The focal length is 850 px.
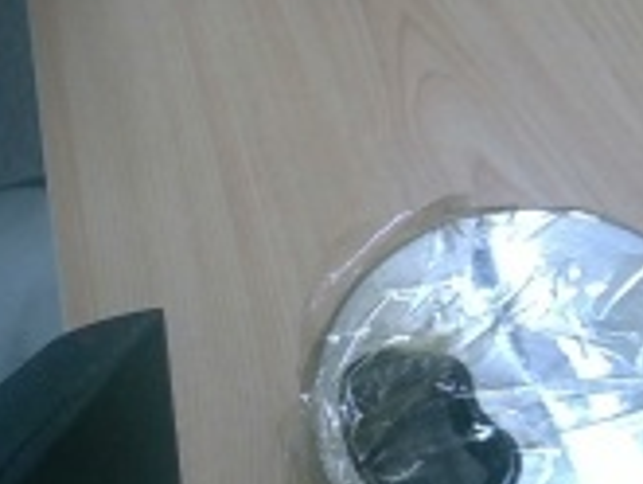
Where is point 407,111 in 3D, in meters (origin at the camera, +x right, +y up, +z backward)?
(0.033, 0.048, -0.318)

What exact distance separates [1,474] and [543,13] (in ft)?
1.039

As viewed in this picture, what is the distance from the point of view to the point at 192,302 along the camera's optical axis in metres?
0.280

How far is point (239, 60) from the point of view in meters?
0.351

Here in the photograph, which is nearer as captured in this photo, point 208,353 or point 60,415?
point 60,415

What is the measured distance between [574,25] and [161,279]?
0.616 ft

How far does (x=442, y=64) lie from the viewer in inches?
13.02

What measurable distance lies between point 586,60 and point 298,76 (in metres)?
0.112

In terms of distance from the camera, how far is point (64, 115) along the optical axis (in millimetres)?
346

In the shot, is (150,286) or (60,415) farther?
(150,286)

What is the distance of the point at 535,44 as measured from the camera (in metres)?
0.330

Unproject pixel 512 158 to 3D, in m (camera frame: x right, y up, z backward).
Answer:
(0.068, 0.030, -0.296)

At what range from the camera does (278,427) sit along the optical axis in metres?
0.247

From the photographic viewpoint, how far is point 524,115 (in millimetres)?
307

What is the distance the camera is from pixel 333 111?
325mm
